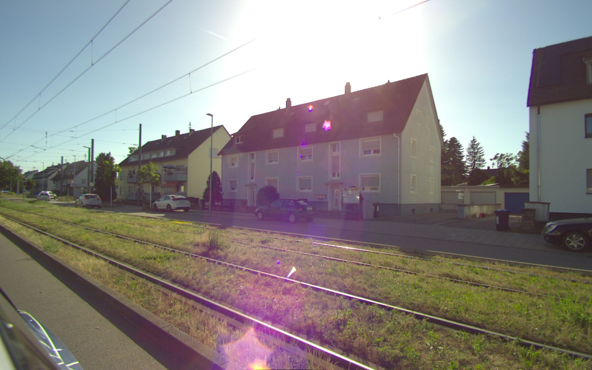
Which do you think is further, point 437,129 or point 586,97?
point 437,129

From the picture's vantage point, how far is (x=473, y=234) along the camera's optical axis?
1260 cm

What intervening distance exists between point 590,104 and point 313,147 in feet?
59.3

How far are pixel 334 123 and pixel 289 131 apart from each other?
5476mm

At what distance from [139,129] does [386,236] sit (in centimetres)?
3568

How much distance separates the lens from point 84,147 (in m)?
48.7

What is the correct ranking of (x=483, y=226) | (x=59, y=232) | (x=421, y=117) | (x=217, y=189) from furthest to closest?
(x=217, y=189) > (x=421, y=117) > (x=483, y=226) > (x=59, y=232)

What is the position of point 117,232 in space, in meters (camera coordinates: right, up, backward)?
(-6.33, -1.72, -11.15)

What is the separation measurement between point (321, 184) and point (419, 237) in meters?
15.5

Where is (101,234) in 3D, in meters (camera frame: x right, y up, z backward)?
(-6.29, -1.63, -10.18)

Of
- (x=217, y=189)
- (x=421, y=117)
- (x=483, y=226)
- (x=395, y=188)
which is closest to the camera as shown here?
(x=483, y=226)

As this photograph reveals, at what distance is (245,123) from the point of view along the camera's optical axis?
40.4 metres

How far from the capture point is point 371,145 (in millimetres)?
24528

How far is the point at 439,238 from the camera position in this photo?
462 inches

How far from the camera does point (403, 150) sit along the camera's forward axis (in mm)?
22900

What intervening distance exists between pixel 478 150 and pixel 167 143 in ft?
243

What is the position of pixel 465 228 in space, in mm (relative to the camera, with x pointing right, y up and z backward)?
(8055, -2027, -14276)

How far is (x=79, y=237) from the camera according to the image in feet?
31.5

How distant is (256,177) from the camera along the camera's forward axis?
3297 cm

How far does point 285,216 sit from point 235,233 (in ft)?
20.9

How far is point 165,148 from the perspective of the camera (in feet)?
172

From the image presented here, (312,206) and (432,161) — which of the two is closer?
(312,206)

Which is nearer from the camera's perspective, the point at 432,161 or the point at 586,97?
the point at 586,97
